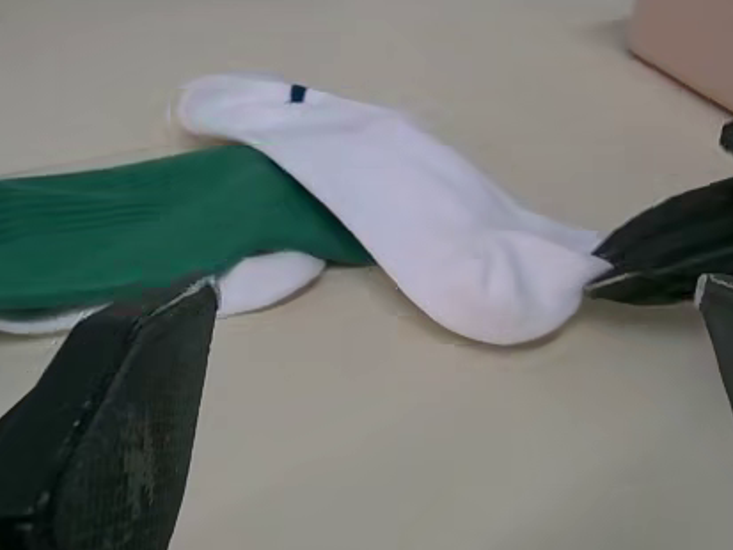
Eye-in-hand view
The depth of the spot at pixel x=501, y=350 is 0.229 metres.
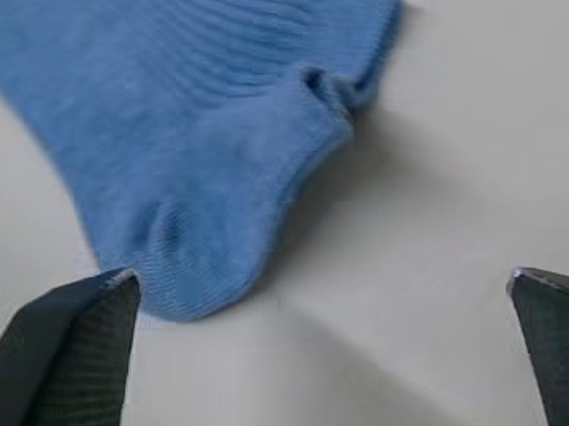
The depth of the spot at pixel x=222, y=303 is 0.140 metres.
